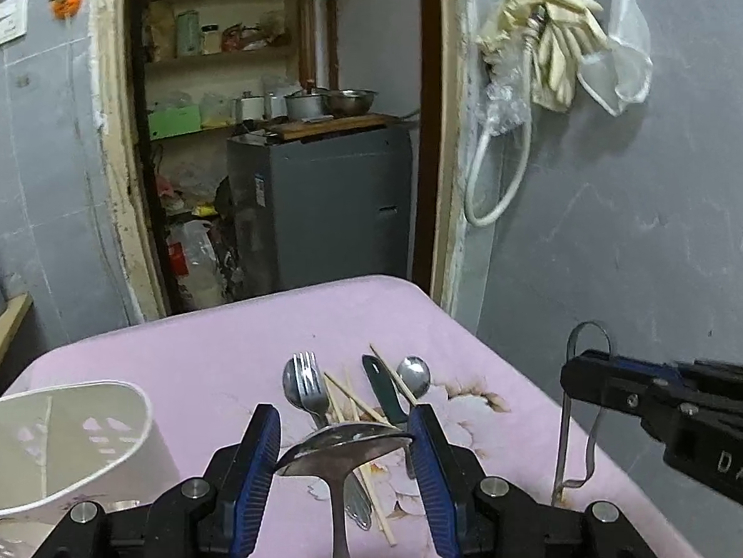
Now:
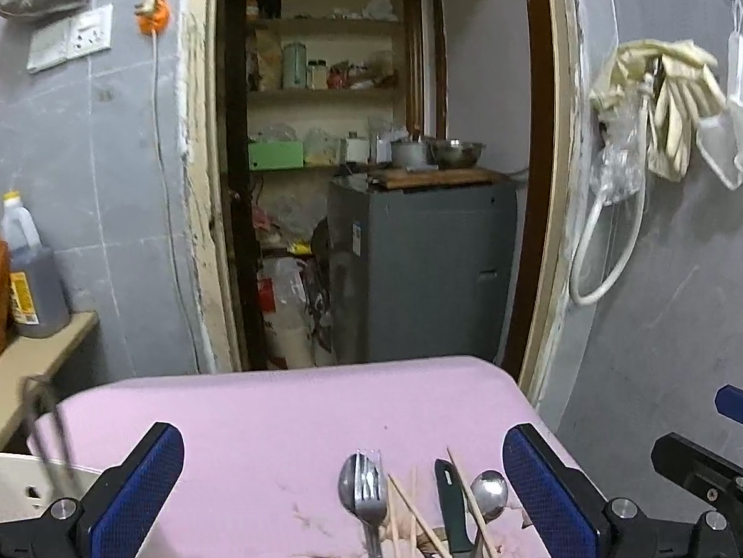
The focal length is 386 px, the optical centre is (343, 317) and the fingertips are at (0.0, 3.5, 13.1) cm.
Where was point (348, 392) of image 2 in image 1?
[273, 312]
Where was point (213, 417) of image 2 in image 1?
[159, 352]
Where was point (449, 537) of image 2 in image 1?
[387, 413]
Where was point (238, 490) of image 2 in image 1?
[194, 407]
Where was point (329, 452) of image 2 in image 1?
[266, 362]
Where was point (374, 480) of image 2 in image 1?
[313, 377]
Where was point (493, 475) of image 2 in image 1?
[414, 359]
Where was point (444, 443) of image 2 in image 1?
[367, 341]
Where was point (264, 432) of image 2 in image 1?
[206, 356]
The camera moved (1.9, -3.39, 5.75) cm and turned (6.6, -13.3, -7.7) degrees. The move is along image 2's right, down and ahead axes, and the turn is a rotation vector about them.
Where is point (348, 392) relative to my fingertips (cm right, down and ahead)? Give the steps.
Match in image 1: (273, 312)
Lens distortion: small
Without the rotation = (273, 312) rotated by (-6.6, 13.3, 7.7) degrees = (361, 353)
Disparity in y = 353 - 392 = -39 px
Pixels from centre = 353 - 317 = 36 px
Depth = (focal length * move down - pixels from centre * move ahead) / disparity = (386 * (-3.39) - 36 * 5.75) / (-39) = (-1308.54 - 207) / (-39) = -1515.54 / (-39) = 38.9 cm
Right of the camera = (x - centre x) * depth / focal length = (348 - 343) * 38.9 / 386 = 0.5 cm
Down from the camera = (y - centre y) * depth / focal length = (392 - 317) * 38.9 / 386 = 7.6 cm
Offset = (right, down, depth) - fingertips = (0.5, 7.6, 38.9) - (0.0, 3.5, 13.1) = (0.5, 4.1, 25.8) cm
If I closed now, would that point be between the fingertips? no
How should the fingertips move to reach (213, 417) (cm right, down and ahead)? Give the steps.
Match in image 1: (159, 352)
Lens distortion: too large to triangulate
Depth by eye ≈ 35.5 cm
Right of the camera ≈ -12.8 cm
Down from the camera ≈ 9.8 cm
Offset = (right, down, depth) - fingertips = (-12.8, 9.8, 35.5) - (0.0, 3.5, 13.1) = (-12.8, 6.3, 22.4) cm
If I closed now, would that point be between the fingertips? no
